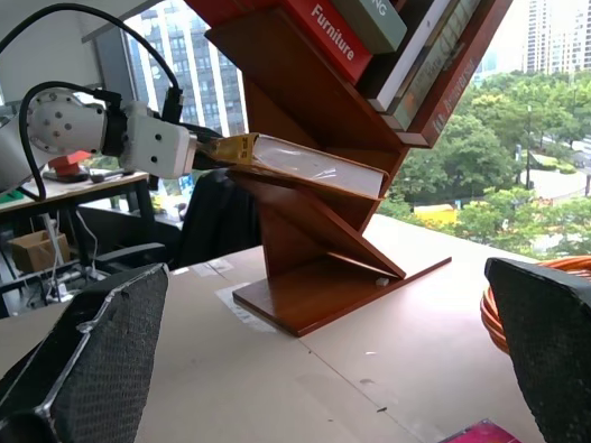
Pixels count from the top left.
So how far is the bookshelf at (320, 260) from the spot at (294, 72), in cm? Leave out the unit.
28.3
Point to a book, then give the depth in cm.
(302, 165), 38.0 centimetres
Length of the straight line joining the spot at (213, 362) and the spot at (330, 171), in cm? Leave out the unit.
23.3
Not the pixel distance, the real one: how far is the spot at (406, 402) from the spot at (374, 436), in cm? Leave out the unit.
4.6
